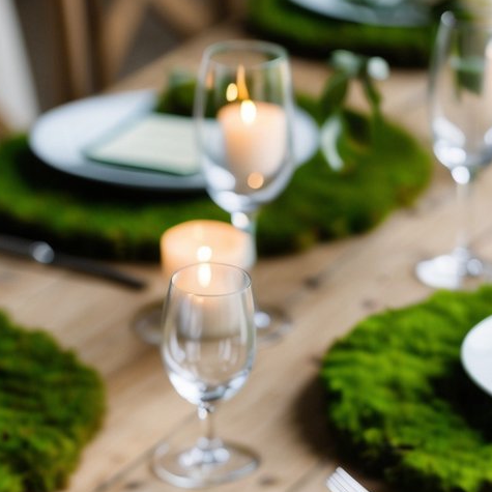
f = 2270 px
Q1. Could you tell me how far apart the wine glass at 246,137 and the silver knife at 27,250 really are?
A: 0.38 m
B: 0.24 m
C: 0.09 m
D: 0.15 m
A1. B: 0.24 m

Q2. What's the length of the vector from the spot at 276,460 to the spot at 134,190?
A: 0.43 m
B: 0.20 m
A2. A: 0.43 m

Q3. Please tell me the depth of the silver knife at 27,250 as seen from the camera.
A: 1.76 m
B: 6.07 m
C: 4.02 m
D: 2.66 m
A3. A: 1.76 m

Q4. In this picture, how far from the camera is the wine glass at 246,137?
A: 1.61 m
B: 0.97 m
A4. A: 1.61 m

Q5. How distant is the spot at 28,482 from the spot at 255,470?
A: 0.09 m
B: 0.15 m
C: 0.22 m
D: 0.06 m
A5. B: 0.15 m

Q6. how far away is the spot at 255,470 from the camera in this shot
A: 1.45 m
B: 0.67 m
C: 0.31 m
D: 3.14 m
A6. A: 1.45 m

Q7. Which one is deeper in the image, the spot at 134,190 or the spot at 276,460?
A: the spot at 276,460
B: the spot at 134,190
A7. B: the spot at 134,190

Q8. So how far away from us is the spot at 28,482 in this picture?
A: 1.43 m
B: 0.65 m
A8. A: 1.43 m

